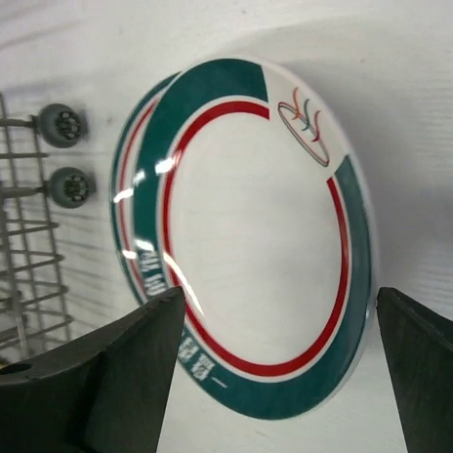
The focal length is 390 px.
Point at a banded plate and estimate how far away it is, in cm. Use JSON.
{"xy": [250, 244], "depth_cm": 23.8}
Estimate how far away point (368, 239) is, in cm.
17.7
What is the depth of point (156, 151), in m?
0.251
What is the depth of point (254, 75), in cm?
18.6
